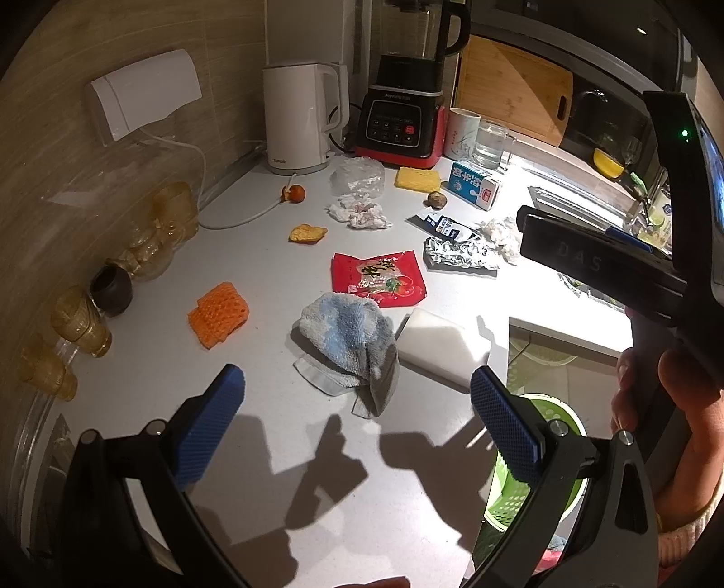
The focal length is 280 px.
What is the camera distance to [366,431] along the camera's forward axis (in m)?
0.245

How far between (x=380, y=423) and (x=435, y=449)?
6.1 centimetres

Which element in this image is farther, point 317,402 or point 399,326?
point 399,326

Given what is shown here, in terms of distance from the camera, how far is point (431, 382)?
279 mm

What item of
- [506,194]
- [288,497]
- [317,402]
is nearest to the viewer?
[288,497]

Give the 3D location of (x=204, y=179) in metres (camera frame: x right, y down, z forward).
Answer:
(-0.318, -0.241, 0.484)

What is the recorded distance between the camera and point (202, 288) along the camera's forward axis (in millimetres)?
354

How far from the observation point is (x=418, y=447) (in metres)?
0.235

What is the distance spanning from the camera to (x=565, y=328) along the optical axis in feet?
1.063

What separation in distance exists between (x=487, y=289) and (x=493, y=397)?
307 millimetres

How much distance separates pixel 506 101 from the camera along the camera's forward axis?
0.630 meters

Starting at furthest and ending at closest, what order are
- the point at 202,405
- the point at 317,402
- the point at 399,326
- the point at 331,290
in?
1. the point at 331,290
2. the point at 399,326
3. the point at 317,402
4. the point at 202,405

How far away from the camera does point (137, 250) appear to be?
333 millimetres

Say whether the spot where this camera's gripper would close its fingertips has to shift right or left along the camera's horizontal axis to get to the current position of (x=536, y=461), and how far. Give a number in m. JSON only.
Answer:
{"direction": "right", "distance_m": 0.054}

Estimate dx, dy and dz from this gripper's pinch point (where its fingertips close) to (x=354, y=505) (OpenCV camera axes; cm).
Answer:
(-0.2, 15.4, 6.7)

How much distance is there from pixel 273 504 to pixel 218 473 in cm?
6.3

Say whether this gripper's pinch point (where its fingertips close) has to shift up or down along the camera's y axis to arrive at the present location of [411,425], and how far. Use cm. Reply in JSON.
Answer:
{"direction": "down", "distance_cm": 9.4}

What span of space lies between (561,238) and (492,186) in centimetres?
44.1

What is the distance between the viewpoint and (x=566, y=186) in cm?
63.2

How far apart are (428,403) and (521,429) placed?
20.5 cm

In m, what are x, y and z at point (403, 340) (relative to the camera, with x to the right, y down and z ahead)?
(0.050, 0.049, 0.294)

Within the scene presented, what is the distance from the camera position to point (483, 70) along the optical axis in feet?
1.913

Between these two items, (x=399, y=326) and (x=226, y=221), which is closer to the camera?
(x=399, y=326)

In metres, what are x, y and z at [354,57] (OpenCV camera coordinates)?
(-0.006, -0.592, 0.506)

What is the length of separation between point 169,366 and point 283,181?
1.434 ft

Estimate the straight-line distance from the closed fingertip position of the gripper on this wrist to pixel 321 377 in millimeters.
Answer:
161

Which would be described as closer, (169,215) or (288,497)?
(288,497)
